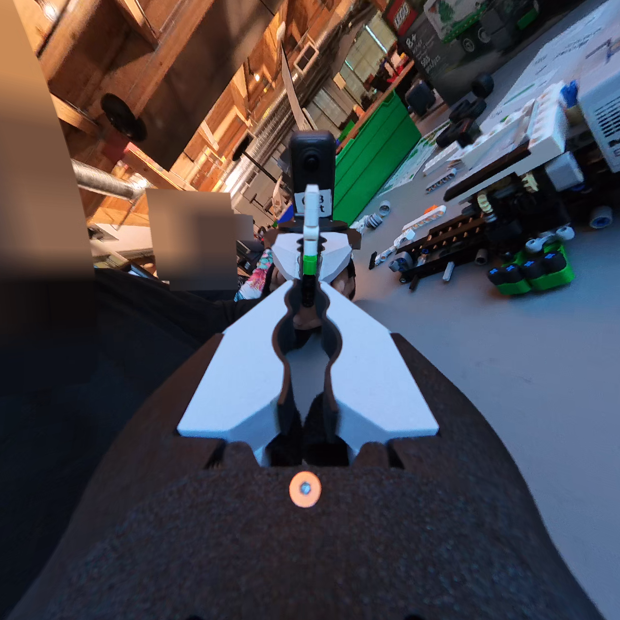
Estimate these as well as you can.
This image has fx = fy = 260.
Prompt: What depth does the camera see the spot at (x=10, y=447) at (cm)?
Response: 18.4

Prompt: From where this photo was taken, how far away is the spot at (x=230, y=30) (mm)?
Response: 3277

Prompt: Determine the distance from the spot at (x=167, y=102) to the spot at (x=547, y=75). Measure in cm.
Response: 445.7

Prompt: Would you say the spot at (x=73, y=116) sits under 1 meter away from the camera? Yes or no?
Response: no

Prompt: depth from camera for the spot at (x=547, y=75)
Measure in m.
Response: 0.258

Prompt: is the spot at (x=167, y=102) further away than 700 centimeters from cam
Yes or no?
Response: no

